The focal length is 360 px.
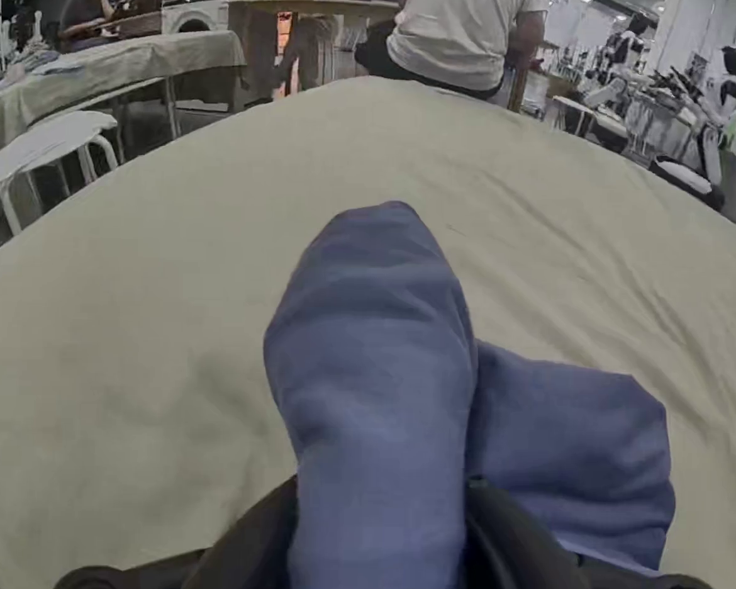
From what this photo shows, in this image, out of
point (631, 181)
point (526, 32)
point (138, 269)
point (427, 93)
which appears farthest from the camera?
point (526, 32)

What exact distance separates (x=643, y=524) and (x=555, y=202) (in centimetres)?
43.3

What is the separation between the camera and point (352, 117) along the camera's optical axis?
1.902 ft

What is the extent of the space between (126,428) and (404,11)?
134.2cm

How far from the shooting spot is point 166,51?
1003 millimetres

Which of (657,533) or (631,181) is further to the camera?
(631,181)

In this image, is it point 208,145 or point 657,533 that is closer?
point 657,533

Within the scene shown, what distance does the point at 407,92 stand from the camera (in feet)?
2.66

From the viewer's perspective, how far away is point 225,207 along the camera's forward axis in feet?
1.03

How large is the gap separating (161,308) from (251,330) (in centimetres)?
6.8

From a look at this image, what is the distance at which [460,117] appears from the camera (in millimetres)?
695

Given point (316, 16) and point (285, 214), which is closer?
point (285, 214)

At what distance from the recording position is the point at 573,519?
3.78 inches

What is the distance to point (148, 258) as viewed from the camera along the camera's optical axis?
24.9cm

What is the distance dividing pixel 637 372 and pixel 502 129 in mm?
637

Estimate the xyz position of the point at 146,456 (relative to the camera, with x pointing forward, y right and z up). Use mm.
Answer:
(146, -112, -80)

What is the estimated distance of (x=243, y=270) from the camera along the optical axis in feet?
0.83

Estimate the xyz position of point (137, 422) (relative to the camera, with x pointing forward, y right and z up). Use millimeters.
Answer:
(158, -123, -66)

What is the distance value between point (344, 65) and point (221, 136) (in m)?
2.26

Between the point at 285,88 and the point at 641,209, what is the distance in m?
2.56

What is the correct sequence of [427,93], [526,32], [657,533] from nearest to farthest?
[657,533] → [427,93] → [526,32]

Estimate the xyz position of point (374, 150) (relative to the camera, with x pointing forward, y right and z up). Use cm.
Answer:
(46.5, 0.8, 19.7)

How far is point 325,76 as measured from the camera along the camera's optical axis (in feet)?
7.58
